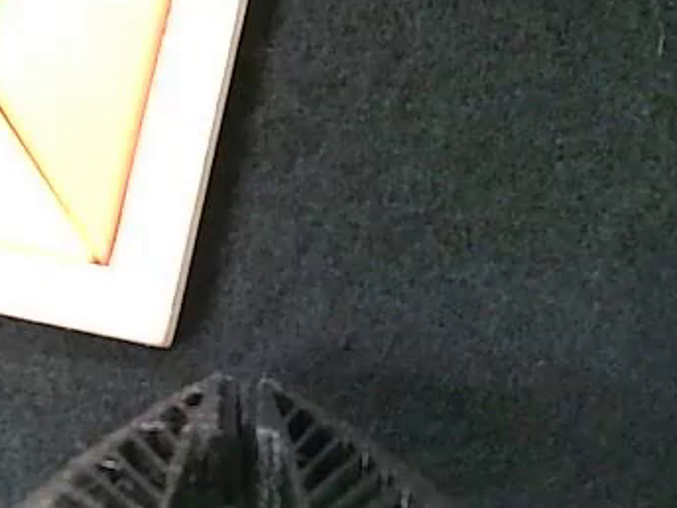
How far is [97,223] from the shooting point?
0.134 metres

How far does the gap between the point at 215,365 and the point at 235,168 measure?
3.1 cm

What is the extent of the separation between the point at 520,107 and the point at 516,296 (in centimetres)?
3.0

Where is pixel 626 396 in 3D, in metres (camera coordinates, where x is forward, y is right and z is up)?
(0.139, 0.044, -0.022)

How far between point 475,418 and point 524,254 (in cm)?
2.7

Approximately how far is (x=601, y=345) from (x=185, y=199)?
0.221 feet

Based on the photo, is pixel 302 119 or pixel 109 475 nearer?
pixel 109 475

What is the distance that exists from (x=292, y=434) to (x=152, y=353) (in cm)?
3.0

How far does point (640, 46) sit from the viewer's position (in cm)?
14.5

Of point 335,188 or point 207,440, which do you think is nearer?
point 207,440

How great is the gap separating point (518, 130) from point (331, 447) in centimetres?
6.1

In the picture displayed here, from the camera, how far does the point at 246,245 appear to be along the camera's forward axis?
0.138 m

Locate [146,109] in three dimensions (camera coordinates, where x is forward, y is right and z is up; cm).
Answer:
(13.7, -2.9, 2.2)

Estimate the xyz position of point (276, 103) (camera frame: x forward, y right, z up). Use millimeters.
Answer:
(142, -10, 24)

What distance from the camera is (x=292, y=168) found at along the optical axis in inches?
5.53

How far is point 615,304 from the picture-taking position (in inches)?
5.53

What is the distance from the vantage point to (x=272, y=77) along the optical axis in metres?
0.142

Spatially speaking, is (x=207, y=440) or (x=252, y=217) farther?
(x=252, y=217)

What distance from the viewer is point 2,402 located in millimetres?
134

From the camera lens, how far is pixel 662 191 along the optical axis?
0.468 ft

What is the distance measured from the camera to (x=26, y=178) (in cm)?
13.4
